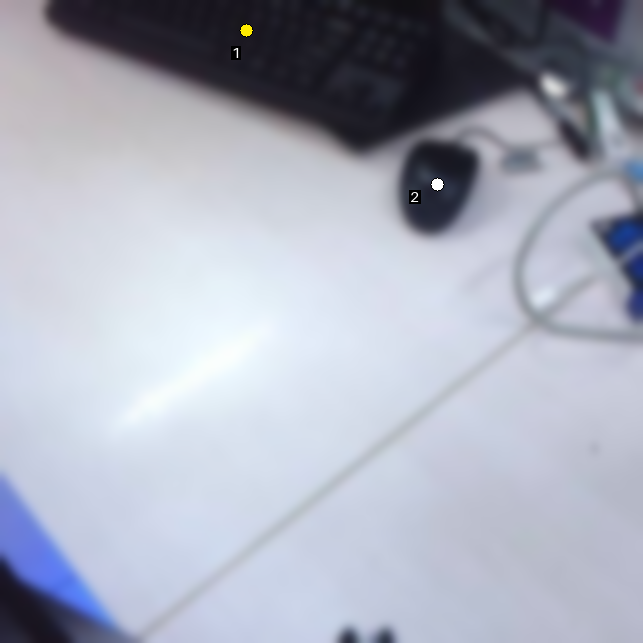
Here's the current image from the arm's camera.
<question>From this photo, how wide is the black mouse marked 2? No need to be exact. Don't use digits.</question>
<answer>Sixty-one millimetres.</answer>
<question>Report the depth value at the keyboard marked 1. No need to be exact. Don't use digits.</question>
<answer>Seven hundred thirty-six millimetres.</answer>
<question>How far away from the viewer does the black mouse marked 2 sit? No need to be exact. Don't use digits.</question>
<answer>Six hundred forty-four millimetres.</answer>
